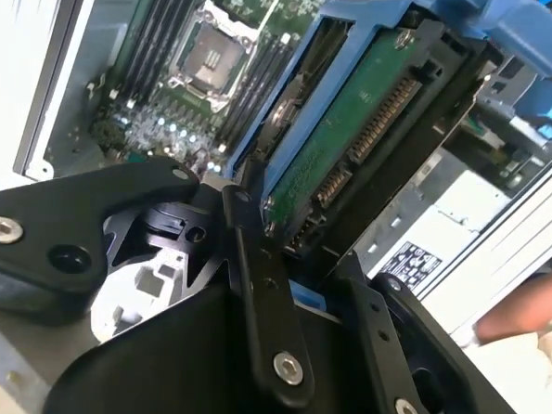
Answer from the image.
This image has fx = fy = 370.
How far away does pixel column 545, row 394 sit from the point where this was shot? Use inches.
~30.1 in
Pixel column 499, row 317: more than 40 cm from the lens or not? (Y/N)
Y
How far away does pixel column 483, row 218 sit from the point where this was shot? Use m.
~0.363 m
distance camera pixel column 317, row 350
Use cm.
~8.4 cm
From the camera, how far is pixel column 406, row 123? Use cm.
~9.7 cm
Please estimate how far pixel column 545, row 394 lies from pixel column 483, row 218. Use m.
~0.649 m
